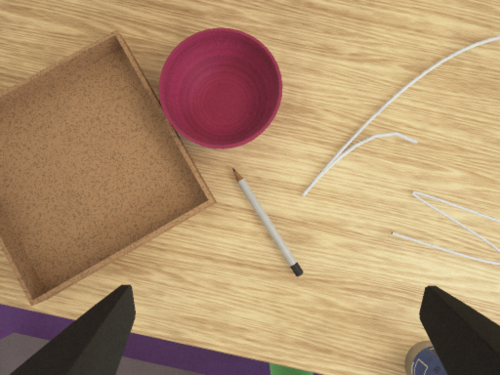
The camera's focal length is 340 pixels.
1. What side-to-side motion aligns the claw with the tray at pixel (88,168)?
From here, 18.6cm left.
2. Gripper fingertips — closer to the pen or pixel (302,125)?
Go with the pen.
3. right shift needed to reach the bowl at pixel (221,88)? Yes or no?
no
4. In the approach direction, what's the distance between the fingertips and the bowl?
Looks like 29.4cm.
